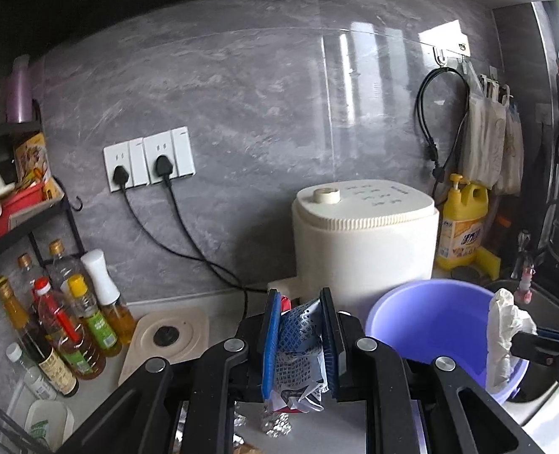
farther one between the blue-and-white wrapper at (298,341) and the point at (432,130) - the point at (432,130)
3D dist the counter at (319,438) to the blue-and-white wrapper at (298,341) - 28.5 cm
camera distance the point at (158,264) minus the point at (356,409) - 20.1 cm
